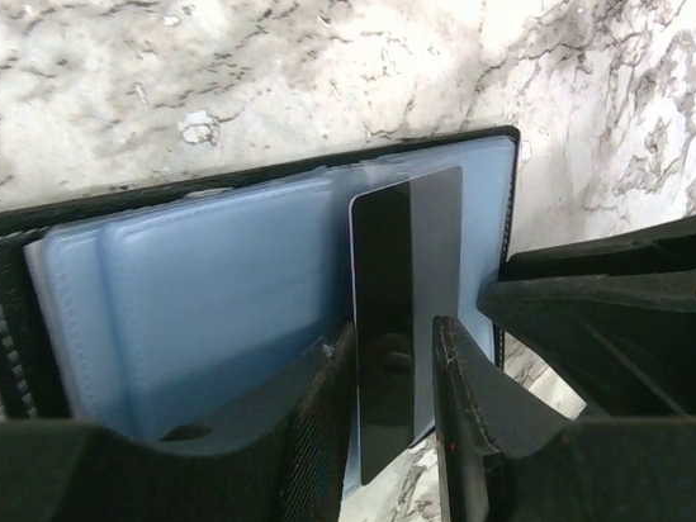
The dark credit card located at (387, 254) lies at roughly 6.0in from the camera.
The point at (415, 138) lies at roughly 6.5in from the camera.
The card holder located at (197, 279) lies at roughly 4.8in from the camera.
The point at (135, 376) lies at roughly 4.7in from the camera.
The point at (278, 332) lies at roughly 5.5in from the camera.
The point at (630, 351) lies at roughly 6.2in from the camera.
